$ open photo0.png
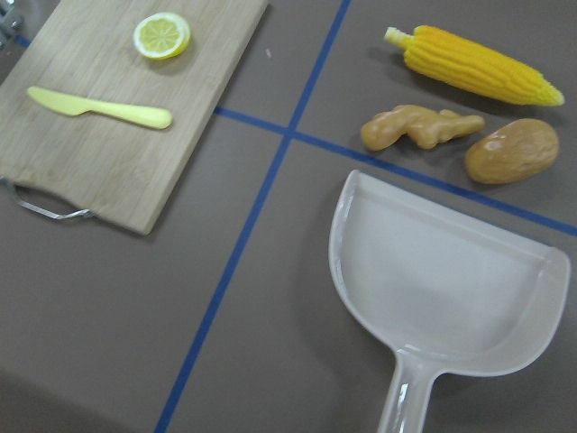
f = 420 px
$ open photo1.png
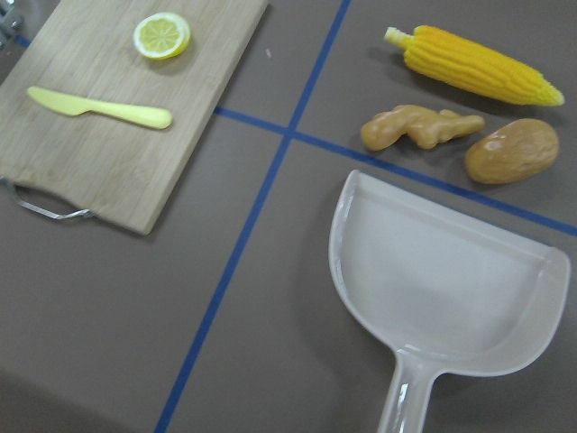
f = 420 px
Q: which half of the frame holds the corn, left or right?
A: right
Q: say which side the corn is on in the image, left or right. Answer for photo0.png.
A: right
